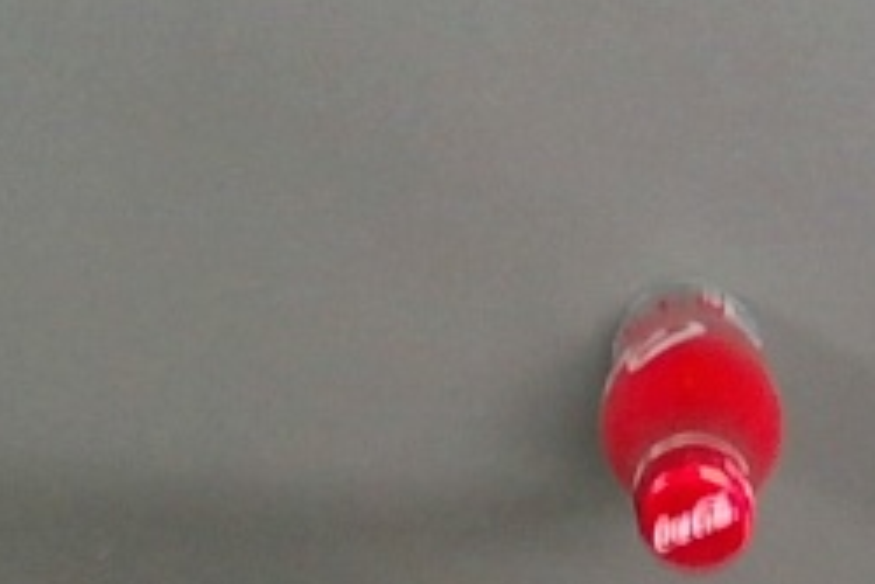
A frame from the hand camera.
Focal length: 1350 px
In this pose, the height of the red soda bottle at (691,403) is 18.8 cm.
